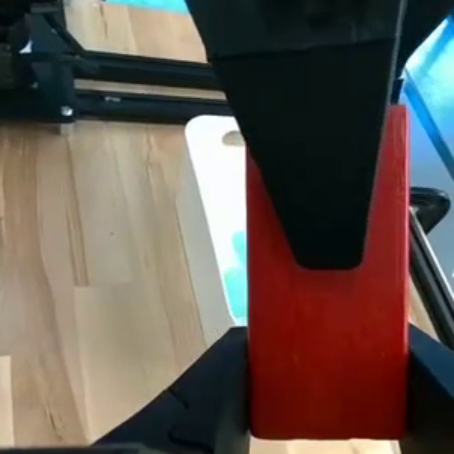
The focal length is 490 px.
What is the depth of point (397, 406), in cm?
8.7
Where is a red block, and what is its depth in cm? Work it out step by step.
Pixel: (326, 314)
Endpoints: (248, 272), (408, 272)
Size in pixels = 408 - 248 = 160 px
Physical size: about 2.9 cm
Distance from the camera = focal length * physical size / size in pixels = 490 * 2.9 / 160 = 8.9 cm
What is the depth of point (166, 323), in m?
0.382
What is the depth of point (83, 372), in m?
0.341
